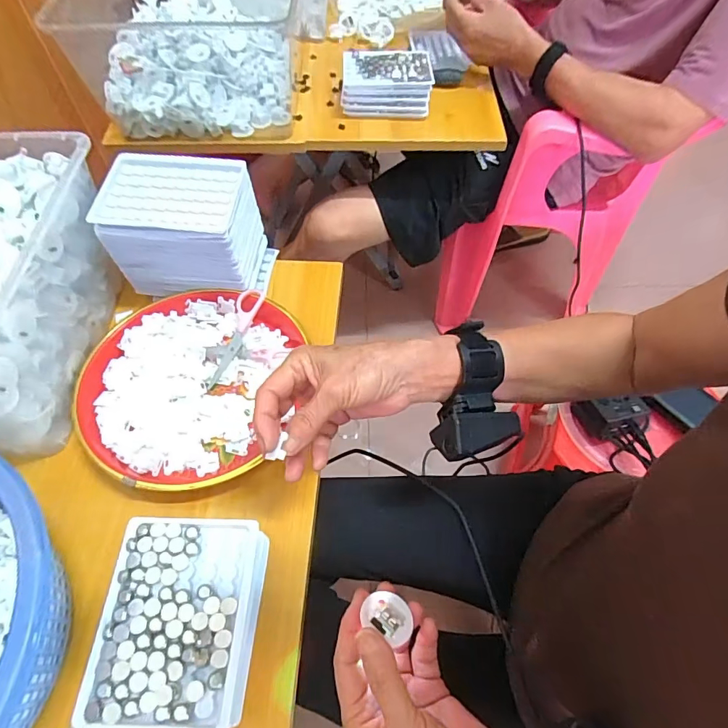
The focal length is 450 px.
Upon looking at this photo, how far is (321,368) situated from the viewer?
1.032 ft

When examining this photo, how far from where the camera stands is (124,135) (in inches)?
27.04

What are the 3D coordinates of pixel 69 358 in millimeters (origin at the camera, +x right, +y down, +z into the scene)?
(-278, -3, 432)

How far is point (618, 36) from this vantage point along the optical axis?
727 mm

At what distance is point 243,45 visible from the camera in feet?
2.31

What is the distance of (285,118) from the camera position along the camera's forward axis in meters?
0.71

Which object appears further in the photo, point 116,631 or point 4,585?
point 4,585

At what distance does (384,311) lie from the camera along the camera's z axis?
1161 mm

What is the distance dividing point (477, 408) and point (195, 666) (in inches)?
10.22

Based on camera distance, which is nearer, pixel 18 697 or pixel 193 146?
pixel 18 697

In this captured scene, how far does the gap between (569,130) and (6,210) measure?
71.0cm

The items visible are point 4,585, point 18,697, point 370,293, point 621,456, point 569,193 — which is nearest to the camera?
point 18,697

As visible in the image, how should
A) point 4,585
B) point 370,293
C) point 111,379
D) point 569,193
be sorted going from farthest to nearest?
point 370,293 → point 569,193 → point 111,379 → point 4,585

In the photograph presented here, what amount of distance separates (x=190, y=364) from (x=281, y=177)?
88.0 centimetres

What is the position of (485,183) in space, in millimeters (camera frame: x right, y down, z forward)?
(208, -302, 791)

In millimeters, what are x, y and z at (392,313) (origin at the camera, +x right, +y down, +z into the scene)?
(76, -124, 1161)

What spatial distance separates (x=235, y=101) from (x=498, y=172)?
0.43m

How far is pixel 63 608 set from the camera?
307 mm

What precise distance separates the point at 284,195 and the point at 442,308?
528mm

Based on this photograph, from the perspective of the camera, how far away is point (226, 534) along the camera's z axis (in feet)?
1.07

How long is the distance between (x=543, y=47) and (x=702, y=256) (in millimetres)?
1860

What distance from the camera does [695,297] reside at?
30.0 centimetres

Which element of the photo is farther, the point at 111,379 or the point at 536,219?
the point at 536,219
